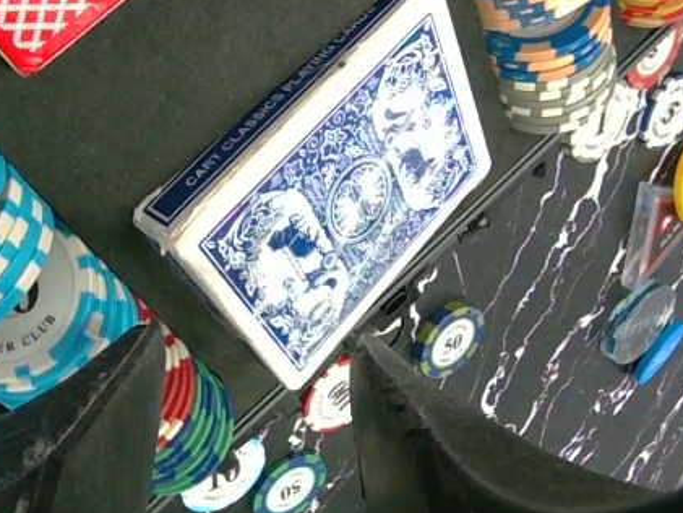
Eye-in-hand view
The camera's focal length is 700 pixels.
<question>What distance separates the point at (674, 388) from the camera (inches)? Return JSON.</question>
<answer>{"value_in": 22.6}</answer>
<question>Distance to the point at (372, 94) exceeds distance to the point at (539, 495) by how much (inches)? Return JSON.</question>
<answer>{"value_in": 4.1}</answer>
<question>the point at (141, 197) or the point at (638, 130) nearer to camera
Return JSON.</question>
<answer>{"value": "point at (141, 197)"}</answer>
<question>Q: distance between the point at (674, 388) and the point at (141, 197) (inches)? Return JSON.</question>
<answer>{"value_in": 21.0}</answer>
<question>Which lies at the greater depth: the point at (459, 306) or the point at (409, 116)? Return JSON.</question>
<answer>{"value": "point at (459, 306)"}</answer>
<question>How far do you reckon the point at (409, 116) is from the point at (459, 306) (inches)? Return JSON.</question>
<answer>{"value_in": 6.8}</answer>
